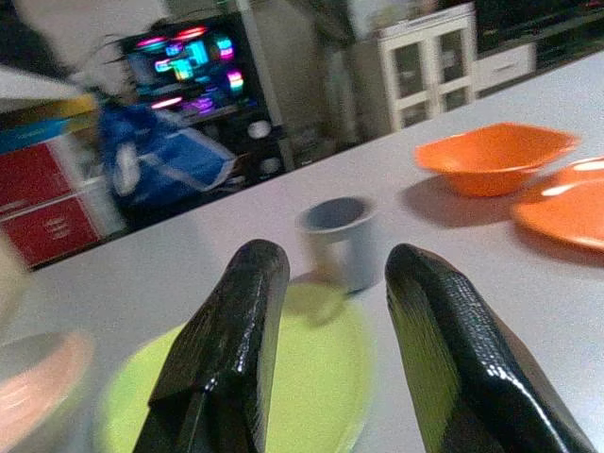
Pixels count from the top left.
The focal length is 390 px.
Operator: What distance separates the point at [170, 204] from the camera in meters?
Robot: About 0.855m
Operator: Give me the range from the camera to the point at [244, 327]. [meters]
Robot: About 0.064m
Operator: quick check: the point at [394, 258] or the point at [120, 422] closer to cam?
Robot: The point at [394, 258]
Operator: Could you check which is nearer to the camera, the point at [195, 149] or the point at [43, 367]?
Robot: The point at [43, 367]
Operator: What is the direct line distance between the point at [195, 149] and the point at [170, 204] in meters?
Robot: About 0.139m
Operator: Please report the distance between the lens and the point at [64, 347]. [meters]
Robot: About 0.335m
